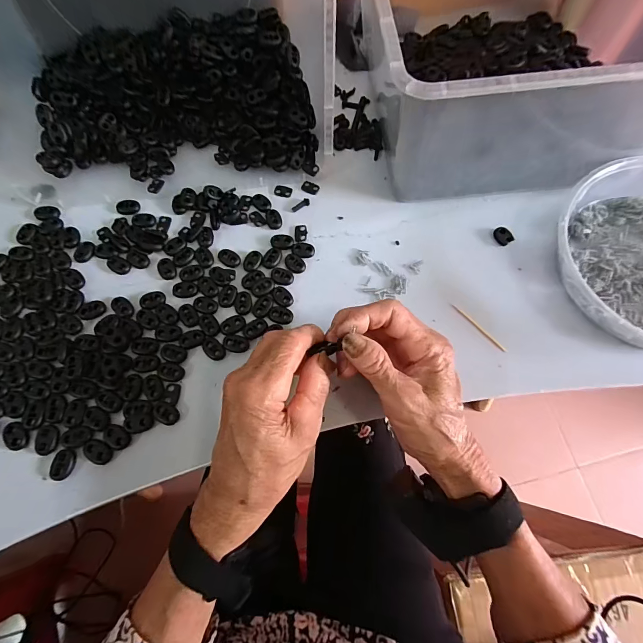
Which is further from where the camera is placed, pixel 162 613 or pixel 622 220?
pixel 622 220

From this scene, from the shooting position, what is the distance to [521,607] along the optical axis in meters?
0.23

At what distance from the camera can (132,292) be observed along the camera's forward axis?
31.9 cm

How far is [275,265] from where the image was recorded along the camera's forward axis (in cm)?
33.3

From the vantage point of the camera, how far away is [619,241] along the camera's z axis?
1.108 feet

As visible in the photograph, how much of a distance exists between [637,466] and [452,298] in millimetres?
2139

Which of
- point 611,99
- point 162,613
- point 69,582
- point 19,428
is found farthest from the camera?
point 69,582

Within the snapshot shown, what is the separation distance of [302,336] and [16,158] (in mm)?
334

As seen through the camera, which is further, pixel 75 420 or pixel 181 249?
pixel 181 249

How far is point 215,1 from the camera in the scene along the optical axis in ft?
1.14

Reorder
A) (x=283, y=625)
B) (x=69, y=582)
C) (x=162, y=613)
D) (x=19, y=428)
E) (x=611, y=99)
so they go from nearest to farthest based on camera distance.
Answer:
(x=162, y=613)
(x=19, y=428)
(x=283, y=625)
(x=611, y=99)
(x=69, y=582)

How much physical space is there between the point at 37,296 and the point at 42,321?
0.074ft

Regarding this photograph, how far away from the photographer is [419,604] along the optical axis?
36.5cm

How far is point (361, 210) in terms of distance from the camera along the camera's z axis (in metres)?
0.36

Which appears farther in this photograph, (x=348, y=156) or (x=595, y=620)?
(x=348, y=156)

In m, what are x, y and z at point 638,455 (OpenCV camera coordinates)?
(1.533, 0.647, 1.719)

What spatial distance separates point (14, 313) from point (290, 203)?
26.3 cm

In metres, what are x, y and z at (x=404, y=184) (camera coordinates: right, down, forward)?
(0.078, -0.128, 0.333)

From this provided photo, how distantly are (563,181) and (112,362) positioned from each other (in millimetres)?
441

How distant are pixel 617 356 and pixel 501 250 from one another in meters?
0.13

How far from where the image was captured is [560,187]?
0.35 metres

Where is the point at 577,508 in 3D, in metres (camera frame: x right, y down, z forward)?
(0.653, 0.476, 0.905)

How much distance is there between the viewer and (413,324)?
0.24 m
